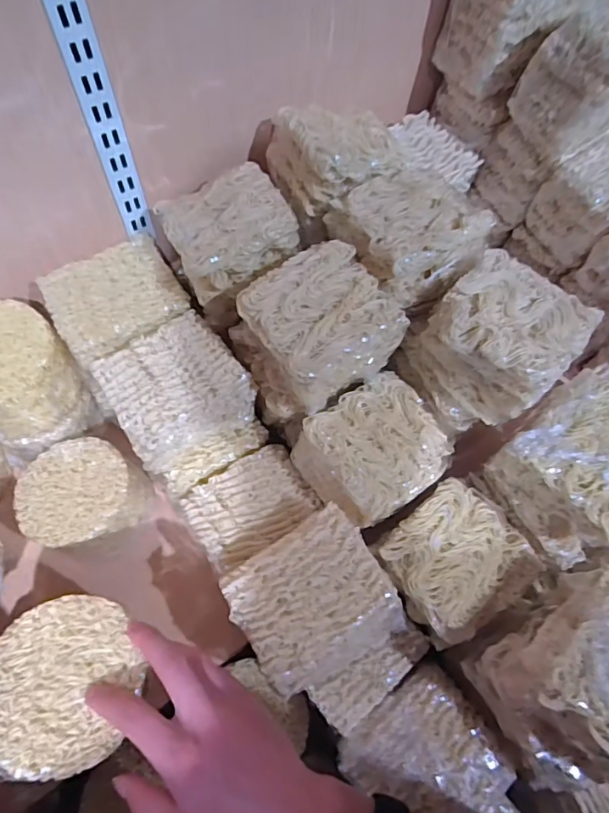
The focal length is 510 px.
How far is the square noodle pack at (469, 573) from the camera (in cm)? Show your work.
Edge pixels: (415, 510), (503, 611)
True size ≈ 12.8 cm
Size in the image = √((503 - 415)² + (611 - 510)²) = 134 px
Depth = focal length × true size / size in the image = 510 × 12.8 / 134 = 48.7 cm
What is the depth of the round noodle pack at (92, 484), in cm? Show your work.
Edge pixels: (14, 492), (154, 492)
True size ≈ 15.1 cm
Size in the image = 154 - 14 = 140 px
Depth = focal length × true size / size in the image = 510 × 15.1 / 140 = 55.0 cm
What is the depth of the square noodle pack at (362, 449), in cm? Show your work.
Edge pixels: (307, 482), (422, 400)
True size ≈ 13.9 cm
Size in the image = √((422 - 307)² + (482 - 400)²) = 141 px
Depth = focal length × true size / size in the image = 510 × 13.9 / 141 = 50.3 cm
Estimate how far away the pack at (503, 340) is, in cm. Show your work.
Edge pixels: (555, 284), (435, 415)
True size ≈ 16.3 cm
Size in the image = √((555 - 435)² + (415 - 284)²) = 178 px
Depth = focal length × true size / size in the image = 510 × 16.3 / 178 = 46.7 cm
